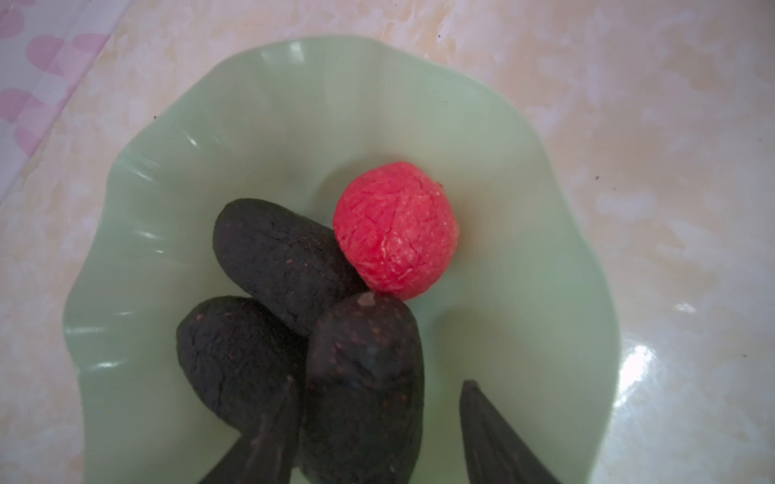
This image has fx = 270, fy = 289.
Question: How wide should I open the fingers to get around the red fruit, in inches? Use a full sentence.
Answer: The physical width of the red fruit comes out to 1.7 inches.

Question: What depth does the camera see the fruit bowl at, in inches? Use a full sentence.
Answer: Judging by eye, the fruit bowl is 5.1 inches from the camera.

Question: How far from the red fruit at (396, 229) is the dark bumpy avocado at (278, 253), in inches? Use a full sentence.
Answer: Measured point to point, the dark bumpy avocado at (278, 253) and the red fruit at (396, 229) are 2.3 inches apart.

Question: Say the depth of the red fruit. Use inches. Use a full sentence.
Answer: In camera coordinates, the red fruit has a depth of 3.9 inches.

